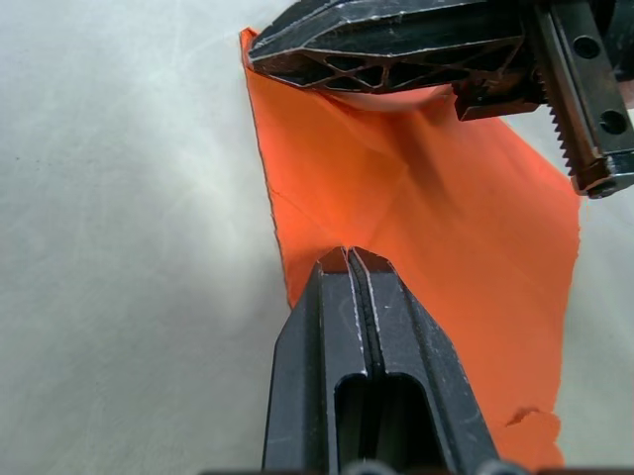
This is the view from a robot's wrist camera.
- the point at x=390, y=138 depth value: 5.2 inches
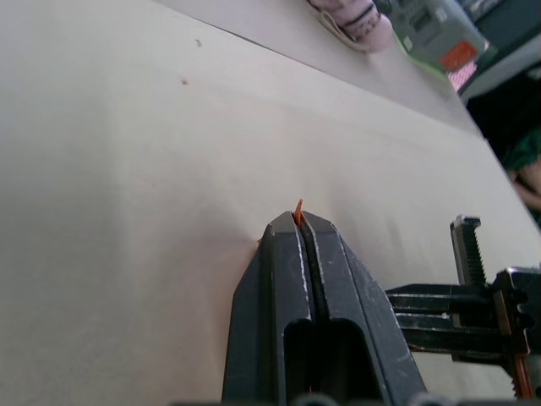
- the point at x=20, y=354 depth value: 3.5 inches
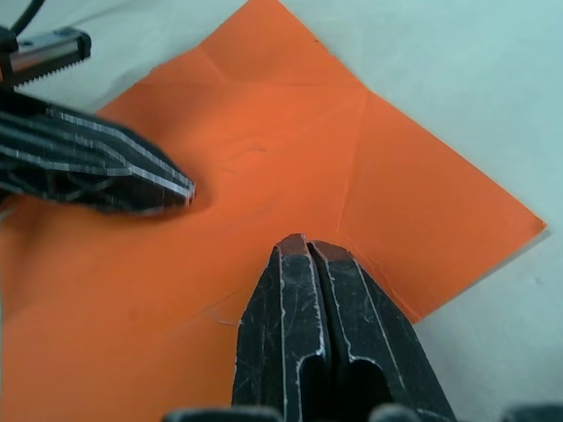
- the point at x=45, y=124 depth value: 4.7 inches
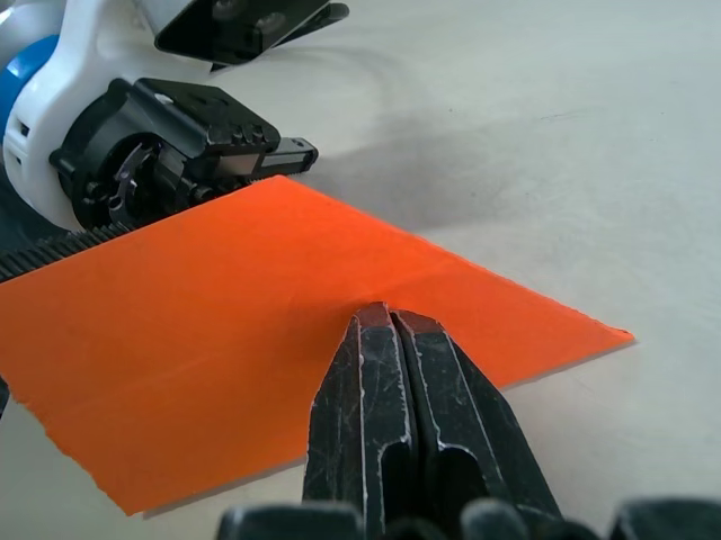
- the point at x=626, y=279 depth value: 5.1 inches
